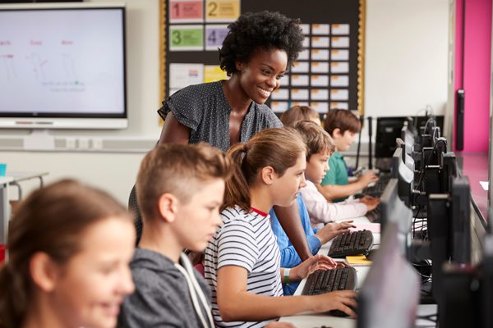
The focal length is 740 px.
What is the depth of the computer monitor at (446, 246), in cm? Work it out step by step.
Edge pixels: (435, 194), (436, 300)
Actual size ~ 23.1 cm
Apparent size = sqrt((436 - 435)**2 + (300 - 194)**2) = 106 px
Distance from the camera = focal length * actual size / apparent size = 740 * 23.1 / 106 = 161.3 cm
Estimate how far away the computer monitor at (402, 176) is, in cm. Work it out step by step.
Edge pixels: (395, 149), (411, 203)
Actual size ~ 14.3 cm
Apparent size = sqrt((411 - 395)**2 + (203 - 149)**2) = 56 px
Distance from the camera = focal length * actual size / apparent size = 740 * 14.3 / 56 = 189.0 cm
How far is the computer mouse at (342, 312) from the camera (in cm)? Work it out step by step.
Edge pixels: (328, 312), (356, 312)
Actual size ~ 6.9 cm
Apparent size = 356 - 328 = 28 px
Distance from the camera = focal length * actual size / apparent size = 740 * 6.9 / 28 = 182.4 cm
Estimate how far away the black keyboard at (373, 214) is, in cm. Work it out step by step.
Edge pixels: (378, 204), (378, 222)
Actual size ~ 8.9 cm
Apparent size = 222 - 204 = 18 px
Distance from the camera = focal length * actual size / apparent size = 740 * 8.9 / 18 = 365.9 cm
